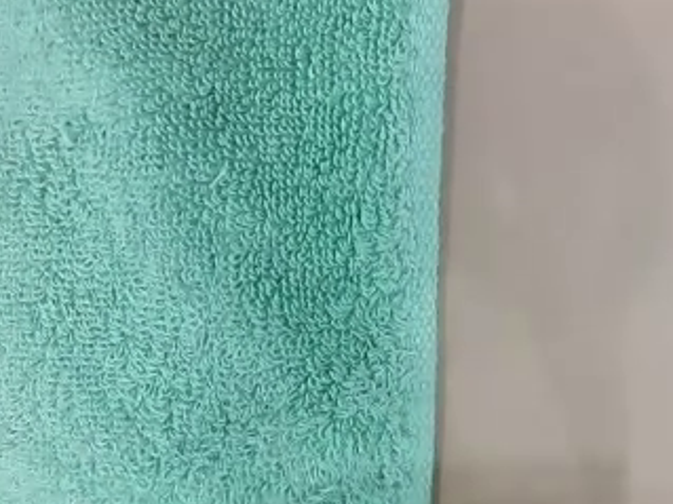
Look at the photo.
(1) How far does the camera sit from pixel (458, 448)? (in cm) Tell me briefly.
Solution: In this image, the depth of pixel (458, 448) is roughly 14.5 centimetres.
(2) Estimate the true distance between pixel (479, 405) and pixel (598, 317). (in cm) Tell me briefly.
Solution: Pixel (479, 405) and pixel (598, 317) sit about 2.9 centimetres from each other.
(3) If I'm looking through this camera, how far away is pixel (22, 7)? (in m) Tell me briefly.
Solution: Relative to the camera, pixel (22, 7) sits at a depth of 0.132 metres.
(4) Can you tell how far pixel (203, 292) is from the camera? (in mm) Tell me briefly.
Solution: Pixel (203, 292) appears at a camera distance of 140 millimetres.
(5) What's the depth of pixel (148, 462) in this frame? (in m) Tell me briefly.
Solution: Looking through the camera, pixel (148, 462) is about 0.145 metres away.
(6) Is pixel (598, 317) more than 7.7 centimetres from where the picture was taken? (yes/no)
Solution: Yes
